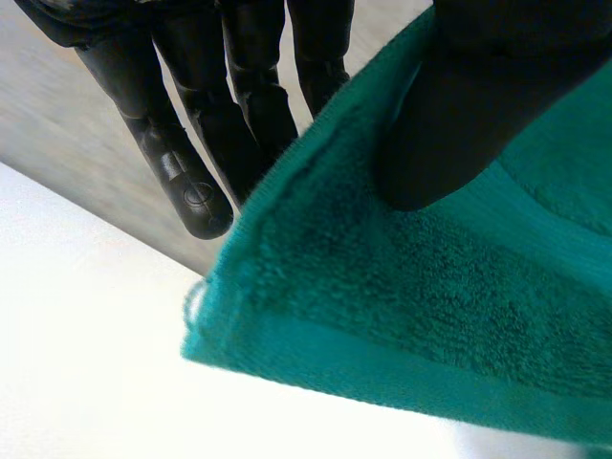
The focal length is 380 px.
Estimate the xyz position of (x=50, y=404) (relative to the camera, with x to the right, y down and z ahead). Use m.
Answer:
(-0.340, 0.228, 0.492)

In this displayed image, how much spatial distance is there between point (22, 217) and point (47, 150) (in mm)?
127

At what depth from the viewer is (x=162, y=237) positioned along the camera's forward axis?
29.06 inches

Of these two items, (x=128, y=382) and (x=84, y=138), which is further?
(x=84, y=138)

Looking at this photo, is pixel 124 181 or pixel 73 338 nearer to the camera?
pixel 73 338

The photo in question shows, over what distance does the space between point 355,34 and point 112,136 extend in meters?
0.481

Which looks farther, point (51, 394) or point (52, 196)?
point (52, 196)

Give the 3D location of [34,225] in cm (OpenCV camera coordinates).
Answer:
(-44.4, -1.2, 60.8)

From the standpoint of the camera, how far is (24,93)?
61.6 centimetres

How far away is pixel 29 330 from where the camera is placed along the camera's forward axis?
520 mm

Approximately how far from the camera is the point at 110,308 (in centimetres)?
57.4

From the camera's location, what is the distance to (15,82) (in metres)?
0.609

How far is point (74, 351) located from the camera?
0.529m

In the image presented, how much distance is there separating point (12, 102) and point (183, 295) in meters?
0.424

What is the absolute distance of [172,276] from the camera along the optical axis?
68.7cm

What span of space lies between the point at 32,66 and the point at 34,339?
436 millimetres

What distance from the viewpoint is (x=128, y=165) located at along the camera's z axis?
0.685 meters
